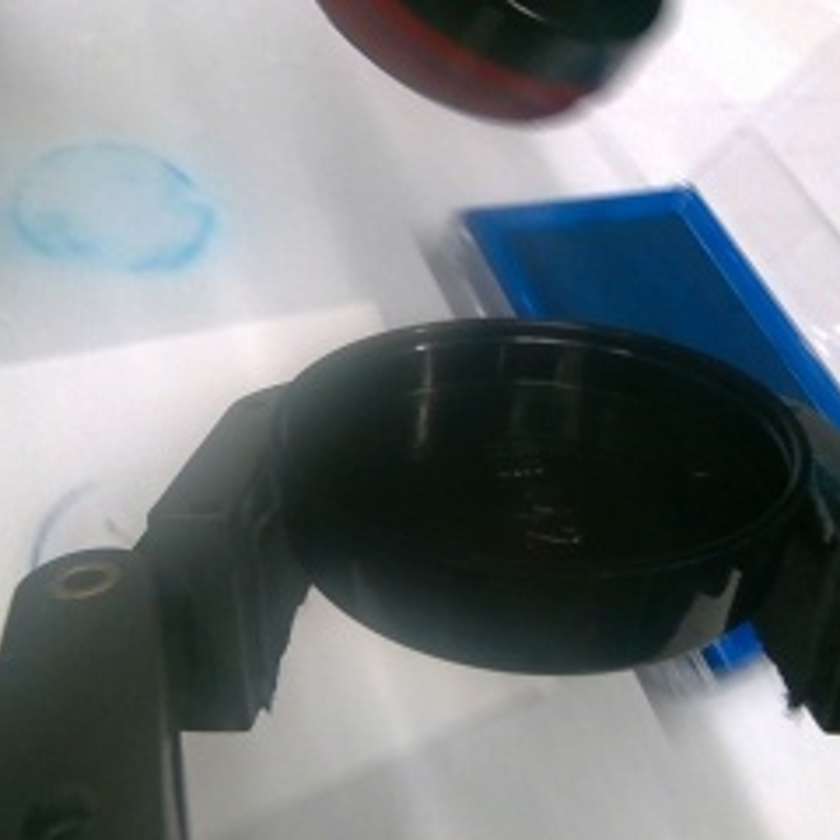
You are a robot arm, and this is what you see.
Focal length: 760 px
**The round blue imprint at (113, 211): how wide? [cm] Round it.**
About 5 centimetres.

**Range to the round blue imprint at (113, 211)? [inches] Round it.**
Roughly 8 inches from the viewpoint.

